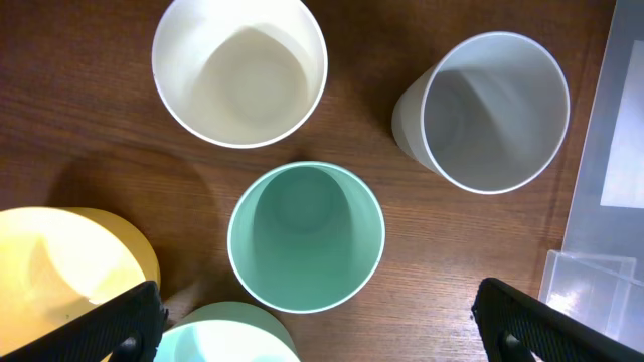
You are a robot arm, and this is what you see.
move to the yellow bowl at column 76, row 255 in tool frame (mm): left 178, down 79, forward 116
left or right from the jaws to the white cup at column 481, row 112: right
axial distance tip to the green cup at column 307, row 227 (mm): 132
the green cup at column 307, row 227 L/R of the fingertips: left
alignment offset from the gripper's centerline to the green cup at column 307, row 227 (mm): left 11, down 65
